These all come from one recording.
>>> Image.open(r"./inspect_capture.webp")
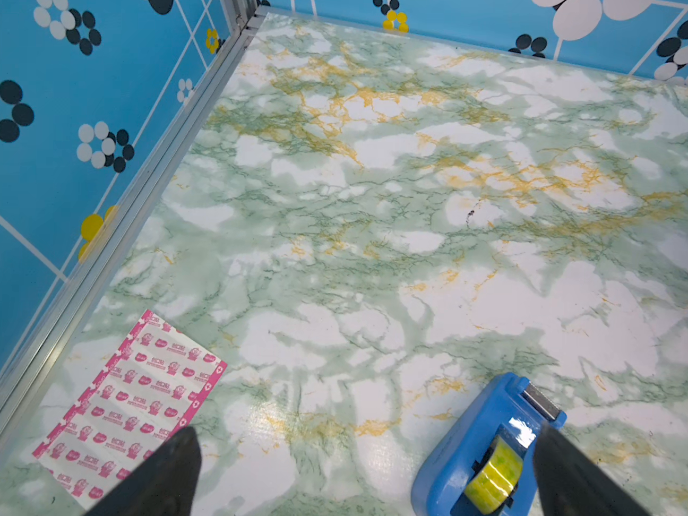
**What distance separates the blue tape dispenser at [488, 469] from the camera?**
22.3 centimeters.

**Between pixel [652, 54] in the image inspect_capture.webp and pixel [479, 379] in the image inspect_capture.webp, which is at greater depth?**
Pixel [652, 54] in the image inspect_capture.webp.

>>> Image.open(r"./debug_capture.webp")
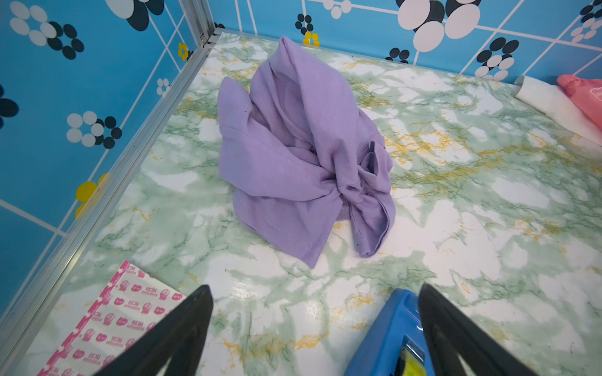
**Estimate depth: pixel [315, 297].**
23.7 centimeters.

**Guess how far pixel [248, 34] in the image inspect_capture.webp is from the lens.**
50.4 centimeters.

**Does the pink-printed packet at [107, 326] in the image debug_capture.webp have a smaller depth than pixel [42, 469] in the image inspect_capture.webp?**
Yes.

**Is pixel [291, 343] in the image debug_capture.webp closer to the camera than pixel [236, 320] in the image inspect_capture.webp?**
Yes.

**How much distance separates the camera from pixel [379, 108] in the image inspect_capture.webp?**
42.9 centimeters.

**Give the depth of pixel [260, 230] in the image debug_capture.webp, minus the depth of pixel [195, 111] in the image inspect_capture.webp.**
-20.7 centimeters.

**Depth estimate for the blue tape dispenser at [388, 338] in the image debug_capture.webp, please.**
19.3 centimeters.

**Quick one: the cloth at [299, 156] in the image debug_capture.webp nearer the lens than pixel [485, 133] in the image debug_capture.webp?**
Yes.

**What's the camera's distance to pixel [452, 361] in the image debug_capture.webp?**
7.7 centimeters.

